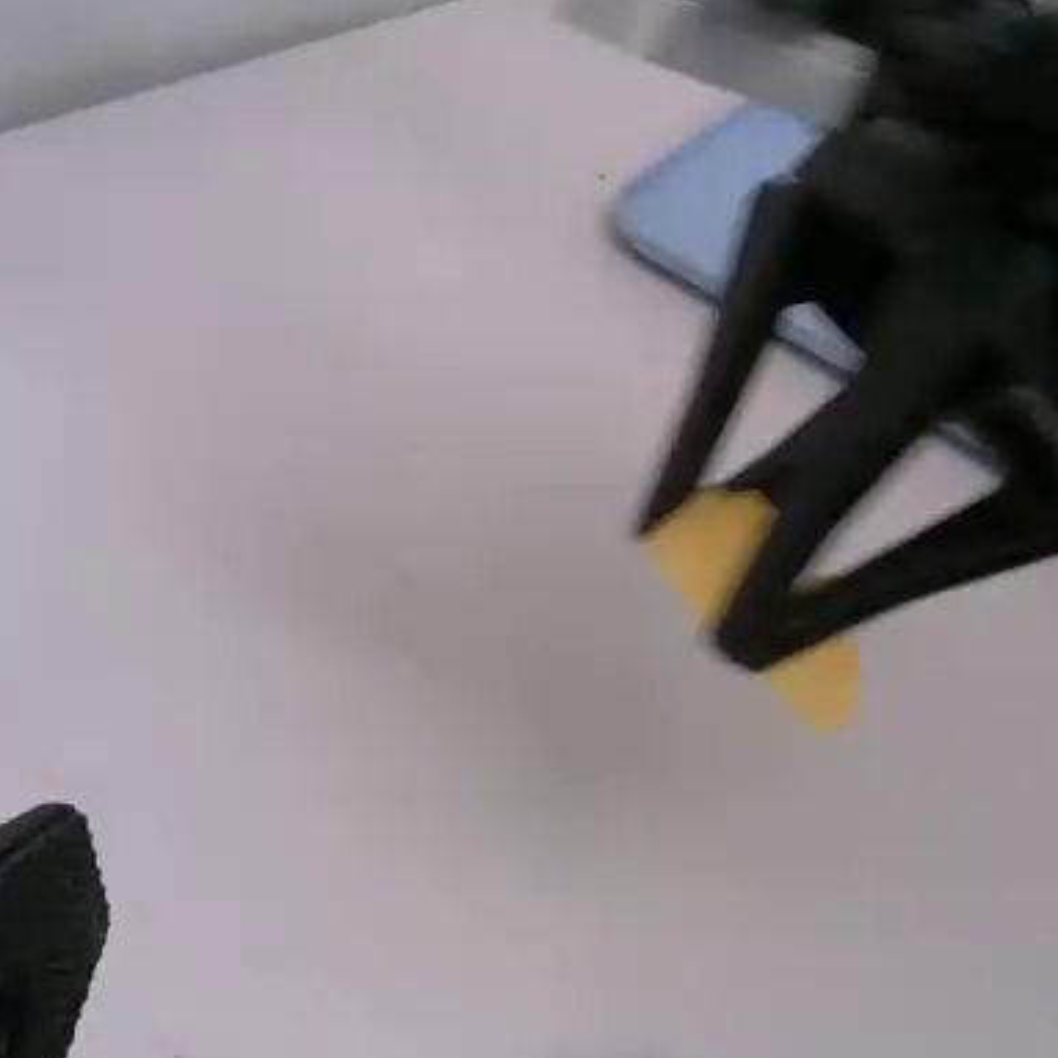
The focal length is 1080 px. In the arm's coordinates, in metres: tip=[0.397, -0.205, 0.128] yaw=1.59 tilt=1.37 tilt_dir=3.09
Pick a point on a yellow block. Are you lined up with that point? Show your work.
Yellow block: pixel (711, 551)
Going straight down, the gripper lands: below the picture
Offset right in the picture ≈ 0.038 m
Offset up in the picture ≈ 0.111 m
Picture right, in the arm's axes = (cos(yaw), sin(yaw)) = (cos(1.59), sin(1.59)) = (-0.019, 1.000)
Picture up, in the arm's axes = (-sin(yaw), cos(yaw)) = (-1.000, -0.019)
Move = offset right · picture right + offset up · picture up = 0.038 · (-0.019, 1.000) + 0.111 · (-1.000, -0.019) = (-0.112, 0.036) m
Goal = tip + move = (0.397, -0.205) + (-0.112, 0.036) = (0.285, -0.169) m
Length of the move = √((-0.112)² + 0.036²) = 0.118 m
Lined up (within 0.02 m)? 0.118 ≥ 0.02, so no
